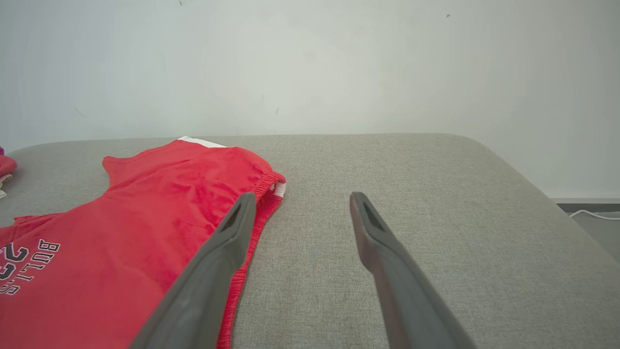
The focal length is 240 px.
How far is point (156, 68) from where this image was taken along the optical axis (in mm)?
564

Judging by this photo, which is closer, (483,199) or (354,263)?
(354,263)

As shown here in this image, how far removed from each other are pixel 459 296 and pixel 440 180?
167 millimetres

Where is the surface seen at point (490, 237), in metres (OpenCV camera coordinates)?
(0.188, 0.066, 0.240)

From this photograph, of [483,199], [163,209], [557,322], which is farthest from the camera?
[483,199]

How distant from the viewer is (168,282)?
19.1cm

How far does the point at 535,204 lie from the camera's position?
288mm

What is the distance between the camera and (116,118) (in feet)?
2.110

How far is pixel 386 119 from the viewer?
602 millimetres

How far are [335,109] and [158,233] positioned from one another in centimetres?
47.6

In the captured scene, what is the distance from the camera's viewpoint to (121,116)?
2.095ft

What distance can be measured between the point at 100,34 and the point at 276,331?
73.3 cm

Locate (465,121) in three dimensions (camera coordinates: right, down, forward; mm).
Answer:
(396, -130, 591)

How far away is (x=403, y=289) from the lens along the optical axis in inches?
2.51

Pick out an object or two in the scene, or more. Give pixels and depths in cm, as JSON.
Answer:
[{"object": "shorts", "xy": [146, 228], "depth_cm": 24.0}]

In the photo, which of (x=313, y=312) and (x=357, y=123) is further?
(x=357, y=123)

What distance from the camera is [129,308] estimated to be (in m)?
0.181

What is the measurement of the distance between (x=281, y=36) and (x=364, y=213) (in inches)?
21.04
